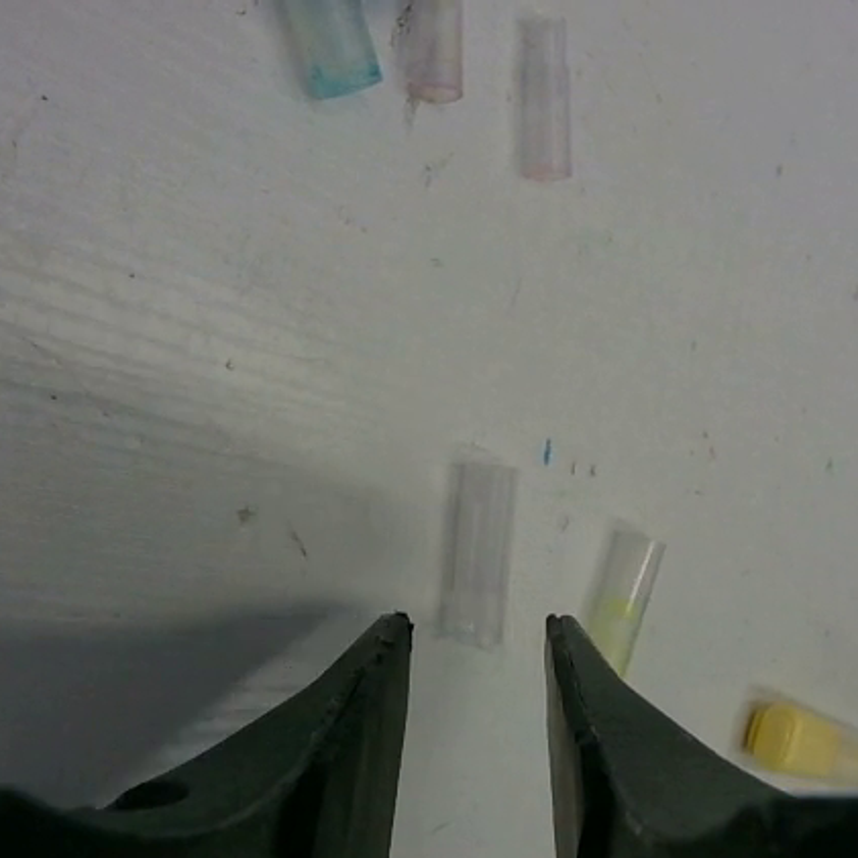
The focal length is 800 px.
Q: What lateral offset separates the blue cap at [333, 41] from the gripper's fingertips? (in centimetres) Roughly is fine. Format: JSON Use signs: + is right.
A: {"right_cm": -3}
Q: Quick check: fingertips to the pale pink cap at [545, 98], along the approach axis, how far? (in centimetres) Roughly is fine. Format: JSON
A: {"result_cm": 11}
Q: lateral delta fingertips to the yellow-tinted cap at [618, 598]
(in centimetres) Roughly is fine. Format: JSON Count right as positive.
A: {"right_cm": 3}
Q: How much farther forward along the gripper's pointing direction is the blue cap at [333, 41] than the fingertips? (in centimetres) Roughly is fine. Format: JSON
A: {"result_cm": 7}
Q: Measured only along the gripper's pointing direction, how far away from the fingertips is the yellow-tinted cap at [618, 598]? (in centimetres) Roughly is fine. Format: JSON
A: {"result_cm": 5}
